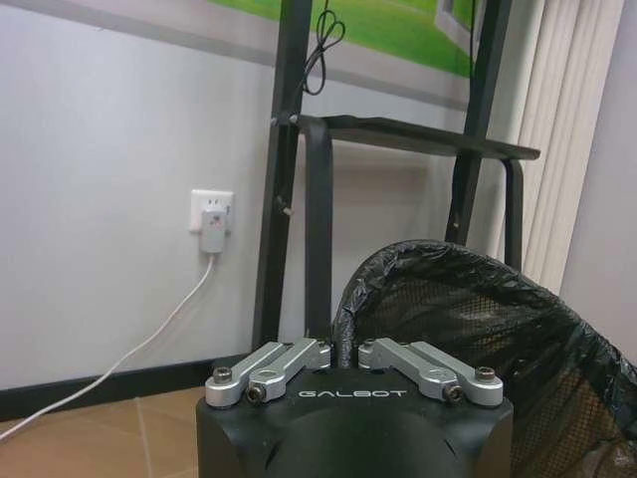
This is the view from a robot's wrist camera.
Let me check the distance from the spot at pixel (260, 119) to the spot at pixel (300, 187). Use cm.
16.7
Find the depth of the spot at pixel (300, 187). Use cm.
86.4
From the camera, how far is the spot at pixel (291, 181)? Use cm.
69.9
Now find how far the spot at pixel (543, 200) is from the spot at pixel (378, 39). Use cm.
63.3
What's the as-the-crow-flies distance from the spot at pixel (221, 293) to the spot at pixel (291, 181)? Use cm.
30.5
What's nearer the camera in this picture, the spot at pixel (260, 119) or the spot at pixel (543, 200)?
spot at pixel (260, 119)
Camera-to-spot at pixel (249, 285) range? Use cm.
86.6
